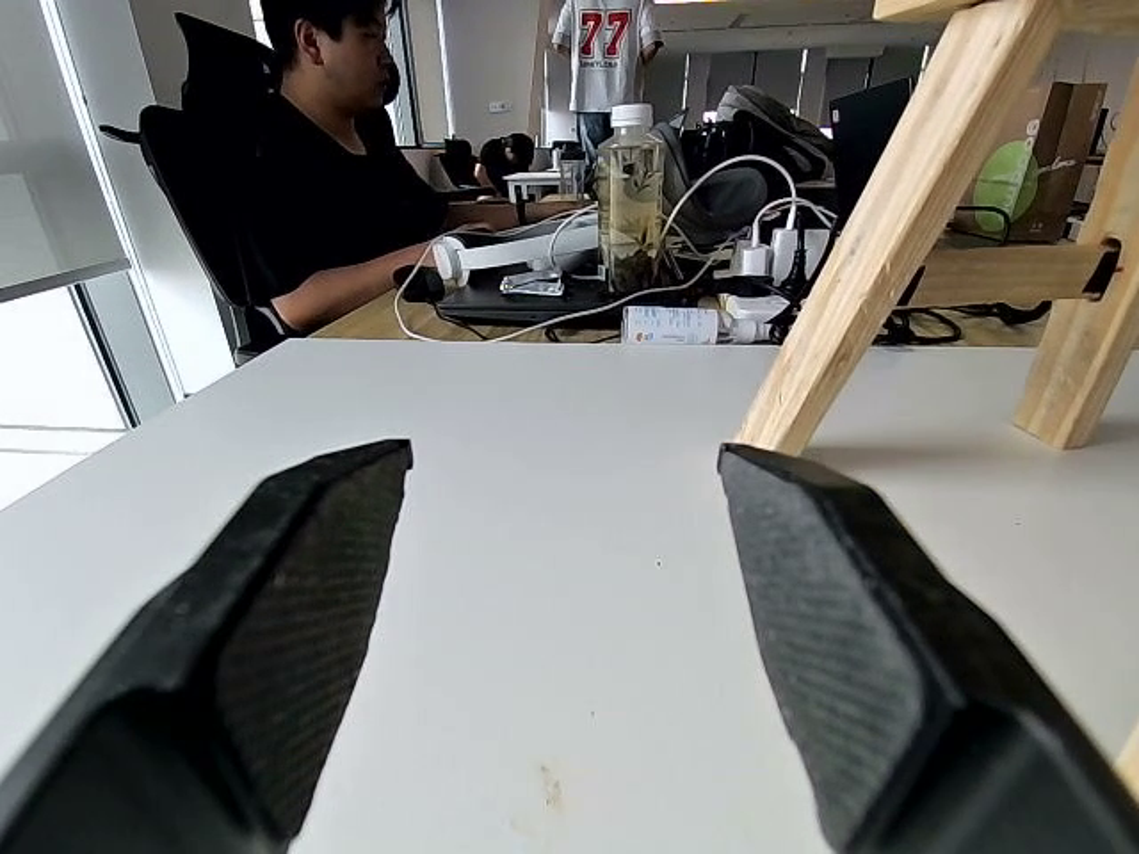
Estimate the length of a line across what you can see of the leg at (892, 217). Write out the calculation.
Actual size: about 3.8 cm
Opposite edges: (862, 201), (934, 241)
Apparent size = sqrt((934 - 862)^2 + (241 - 201)^2) = 82 px
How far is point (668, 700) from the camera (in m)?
0.181
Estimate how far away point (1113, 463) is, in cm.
30.1
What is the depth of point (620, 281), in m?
0.590
